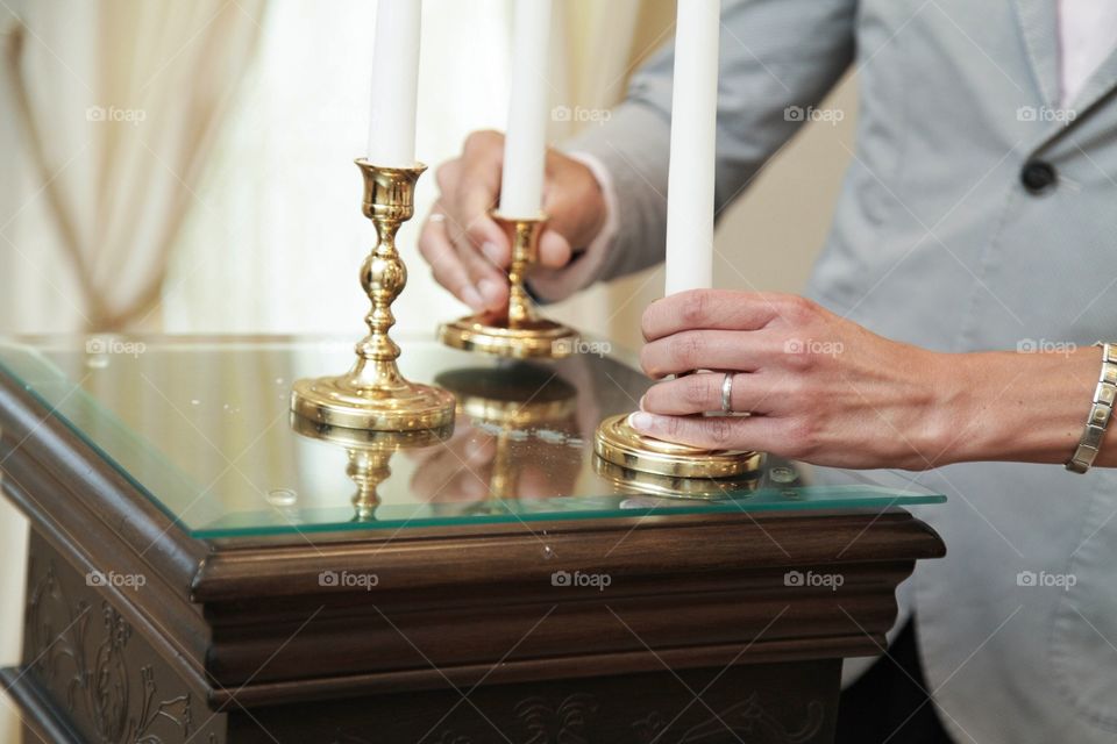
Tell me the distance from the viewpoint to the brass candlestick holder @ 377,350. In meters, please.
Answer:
1.31 meters
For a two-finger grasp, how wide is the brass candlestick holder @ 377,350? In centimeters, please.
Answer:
9 centimeters
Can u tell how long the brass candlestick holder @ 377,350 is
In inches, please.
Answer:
6 inches
